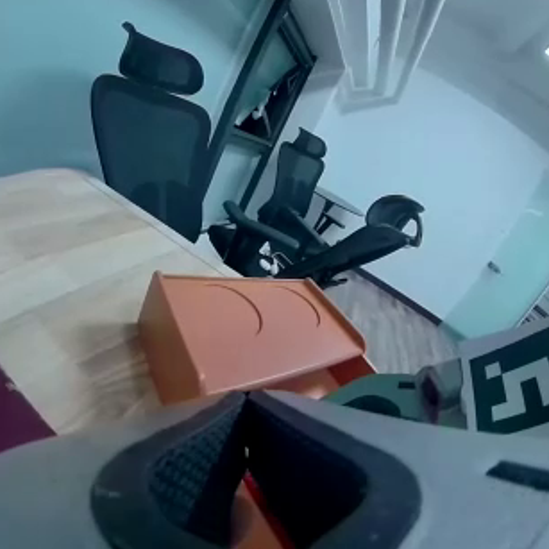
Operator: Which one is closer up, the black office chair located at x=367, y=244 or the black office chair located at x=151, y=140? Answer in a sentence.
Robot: That's the black office chair located at x=151, y=140.
